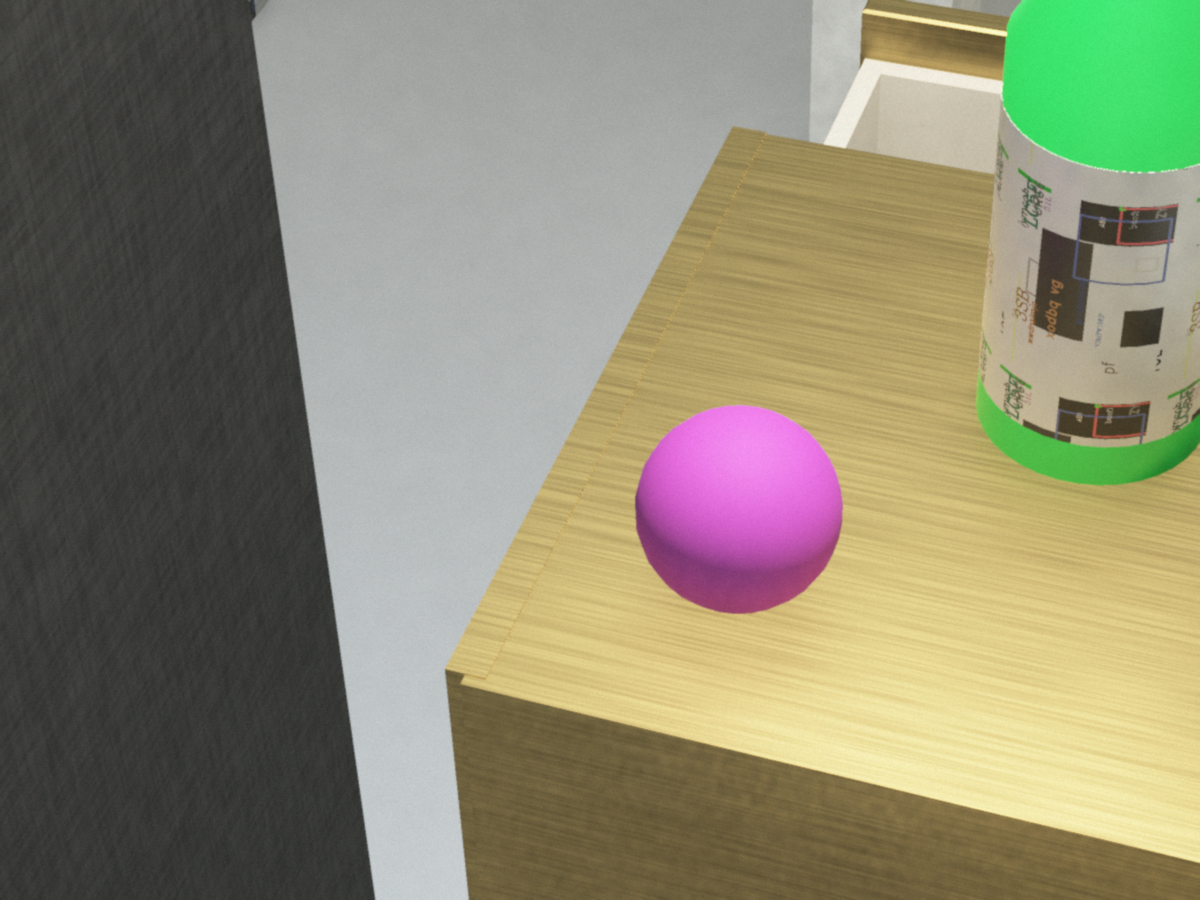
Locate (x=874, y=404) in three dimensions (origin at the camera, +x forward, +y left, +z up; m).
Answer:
(0.803, -0.082, 0.014)

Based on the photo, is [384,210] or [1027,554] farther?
[384,210]

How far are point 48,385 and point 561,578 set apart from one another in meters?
0.638

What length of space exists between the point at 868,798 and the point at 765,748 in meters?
0.030

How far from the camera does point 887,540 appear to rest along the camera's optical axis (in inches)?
29.91

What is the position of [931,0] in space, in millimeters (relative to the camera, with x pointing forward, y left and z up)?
(2822, -350, 474)

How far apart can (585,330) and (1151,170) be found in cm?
209.4

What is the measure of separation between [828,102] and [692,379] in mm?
2181

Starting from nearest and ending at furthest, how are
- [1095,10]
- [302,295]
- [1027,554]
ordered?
[1095,10] < [1027,554] < [302,295]

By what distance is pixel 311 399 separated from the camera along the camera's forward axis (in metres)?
2.718

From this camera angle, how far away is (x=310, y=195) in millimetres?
2974

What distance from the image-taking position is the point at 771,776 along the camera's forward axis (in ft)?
2.315

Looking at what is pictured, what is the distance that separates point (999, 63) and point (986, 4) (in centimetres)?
228.9

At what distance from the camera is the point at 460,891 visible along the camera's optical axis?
2246 mm

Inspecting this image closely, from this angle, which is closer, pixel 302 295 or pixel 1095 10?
pixel 1095 10

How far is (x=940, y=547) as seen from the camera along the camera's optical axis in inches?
29.81

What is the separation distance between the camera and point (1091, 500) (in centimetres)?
76.9

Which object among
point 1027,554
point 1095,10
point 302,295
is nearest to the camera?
point 1095,10

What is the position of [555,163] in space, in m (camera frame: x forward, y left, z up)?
(3.004, 0.050, 0.322)

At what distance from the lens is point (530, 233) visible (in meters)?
2.910

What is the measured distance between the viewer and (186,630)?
5.102 feet

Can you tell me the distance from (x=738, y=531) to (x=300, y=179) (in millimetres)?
2347
